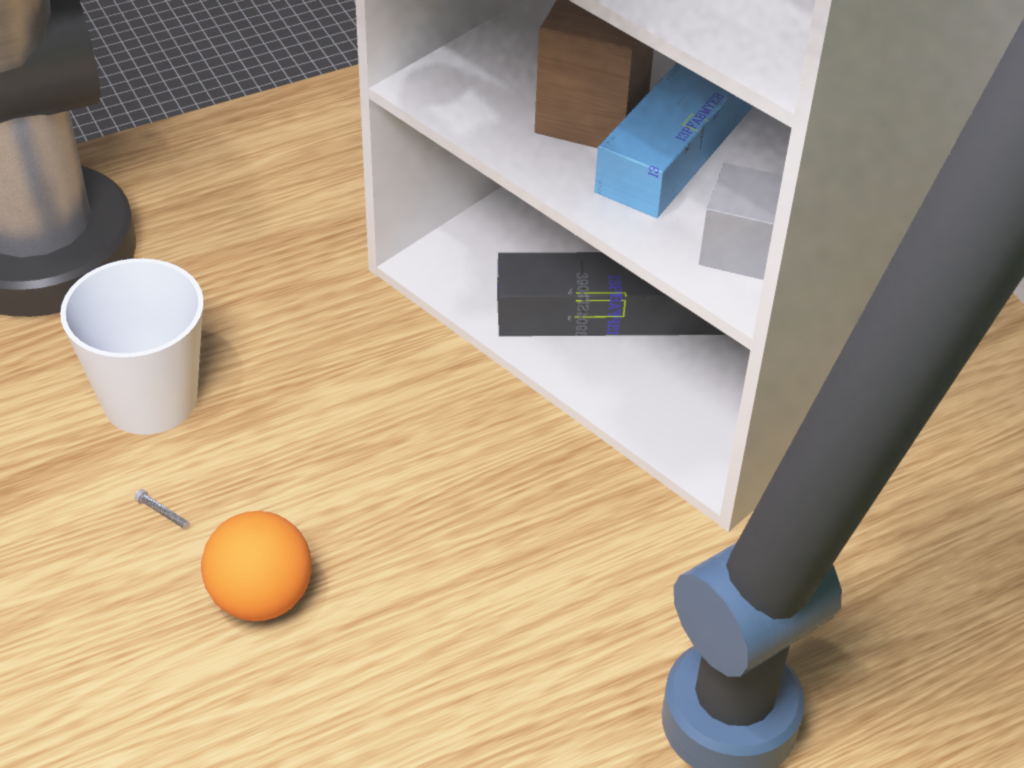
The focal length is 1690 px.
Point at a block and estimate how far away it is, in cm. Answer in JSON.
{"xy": [587, 75], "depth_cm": 105.4}
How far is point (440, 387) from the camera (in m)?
1.180
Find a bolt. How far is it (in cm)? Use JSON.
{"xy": [160, 508], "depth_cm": 109.1}
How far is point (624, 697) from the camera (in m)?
1.011
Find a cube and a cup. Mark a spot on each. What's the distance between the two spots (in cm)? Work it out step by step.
Cube: pixel (740, 221), depth ≈ 98.5 cm
Cup: pixel (134, 324), depth ≈ 115.8 cm
Difference in the image plane ≈ 39.6 cm
Depth difference = 115.8 − 98.5 = 17.3 cm
Straight-line distance = √(difference in the image plane² + depth difference²) = √(39.6² + 17.3²) = 43.2 cm
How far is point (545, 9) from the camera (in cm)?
119.8
